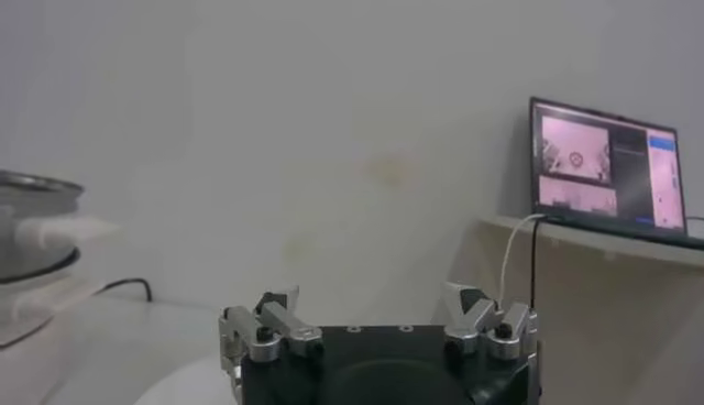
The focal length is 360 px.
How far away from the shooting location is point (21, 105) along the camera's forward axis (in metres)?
0.64

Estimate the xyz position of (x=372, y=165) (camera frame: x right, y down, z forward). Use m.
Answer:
(0.035, -0.087, 0.725)

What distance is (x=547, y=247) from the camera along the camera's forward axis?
0.73 meters

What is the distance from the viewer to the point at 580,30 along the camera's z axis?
30.73 inches

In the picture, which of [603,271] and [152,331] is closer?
[152,331]

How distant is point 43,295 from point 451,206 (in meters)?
0.65

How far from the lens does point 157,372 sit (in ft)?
1.50

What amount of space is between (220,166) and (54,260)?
0.38 metres

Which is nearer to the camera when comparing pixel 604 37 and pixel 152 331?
pixel 152 331

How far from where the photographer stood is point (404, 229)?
29.18 inches

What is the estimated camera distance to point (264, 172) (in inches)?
27.64

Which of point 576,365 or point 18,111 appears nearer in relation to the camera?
point 18,111

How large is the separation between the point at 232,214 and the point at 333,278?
23.4 centimetres

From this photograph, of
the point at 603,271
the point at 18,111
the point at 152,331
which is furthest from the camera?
the point at 603,271

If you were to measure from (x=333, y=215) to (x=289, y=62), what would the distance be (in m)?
0.31

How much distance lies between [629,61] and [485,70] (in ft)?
1.16

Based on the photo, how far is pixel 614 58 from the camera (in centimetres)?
79.9

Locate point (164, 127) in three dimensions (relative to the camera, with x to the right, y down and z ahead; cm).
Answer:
(-36.1, -15.6, 68.3)

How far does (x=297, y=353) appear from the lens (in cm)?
14.8

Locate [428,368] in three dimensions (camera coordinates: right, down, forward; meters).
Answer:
(0.028, 0.061, 0.139)

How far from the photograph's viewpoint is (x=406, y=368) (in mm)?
138

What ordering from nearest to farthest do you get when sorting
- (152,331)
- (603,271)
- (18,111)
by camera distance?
(152,331) → (18,111) → (603,271)

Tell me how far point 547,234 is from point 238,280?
1.773 feet
